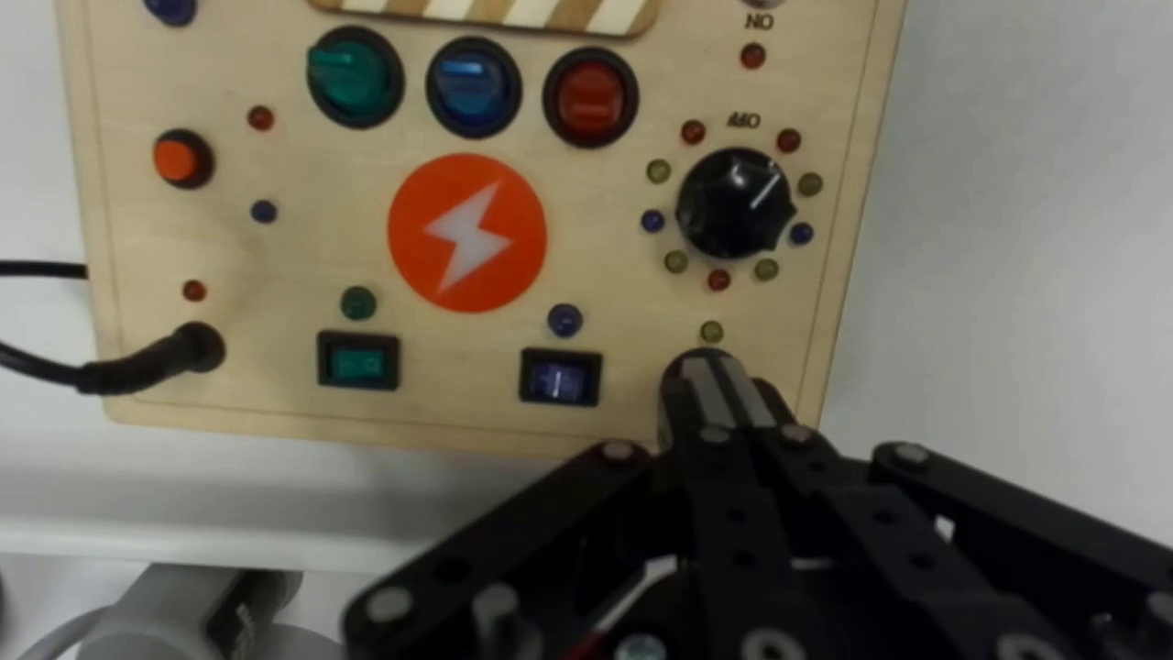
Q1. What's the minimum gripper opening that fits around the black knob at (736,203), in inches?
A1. 1.0 inches

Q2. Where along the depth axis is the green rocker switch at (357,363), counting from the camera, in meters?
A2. 0.174 meters

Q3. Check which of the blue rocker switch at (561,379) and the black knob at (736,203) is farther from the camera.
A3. the blue rocker switch

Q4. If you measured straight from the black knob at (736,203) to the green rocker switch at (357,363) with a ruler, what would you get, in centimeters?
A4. 10.3 centimeters

